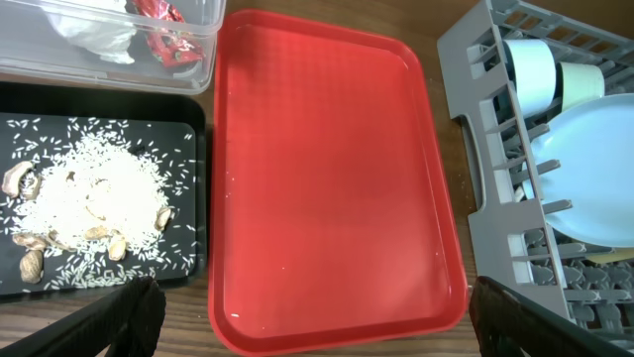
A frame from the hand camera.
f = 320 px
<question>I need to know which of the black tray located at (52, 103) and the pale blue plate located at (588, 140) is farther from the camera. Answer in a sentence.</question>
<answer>Comparing the pale blue plate located at (588, 140) and the black tray located at (52, 103), the more distant object is the pale blue plate.</answer>
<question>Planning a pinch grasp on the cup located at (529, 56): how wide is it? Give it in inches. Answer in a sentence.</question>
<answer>From the image, the width of the cup located at (529, 56) is estimated at 2 inches.</answer>
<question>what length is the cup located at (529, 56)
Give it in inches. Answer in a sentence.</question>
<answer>Lengthwise, the cup located at (529, 56) comes in at around 4 inches.</answer>
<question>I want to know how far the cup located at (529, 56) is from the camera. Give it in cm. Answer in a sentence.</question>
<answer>From the viewpoint of this photo, the cup located at (529, 56) is 40 centimetres away.</answer>
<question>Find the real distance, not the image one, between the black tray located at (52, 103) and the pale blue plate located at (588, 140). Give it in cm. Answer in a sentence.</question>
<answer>Taking depth into account, the black tray located at (52, 103) and the pale blue plate located at (588, 140) are 62 centimetres apart.</answer>
